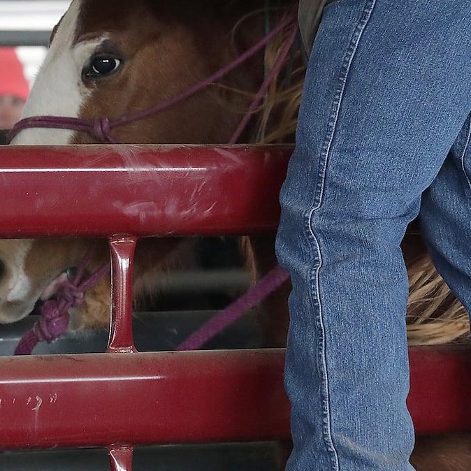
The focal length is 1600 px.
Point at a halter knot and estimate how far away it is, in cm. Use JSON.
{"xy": [59, 308], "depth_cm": 226.2}
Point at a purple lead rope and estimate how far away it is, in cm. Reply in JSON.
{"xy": [235, 309], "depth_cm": 208.7}
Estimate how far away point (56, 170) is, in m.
1.909
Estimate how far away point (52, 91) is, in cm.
232.8
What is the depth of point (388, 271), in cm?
180.0
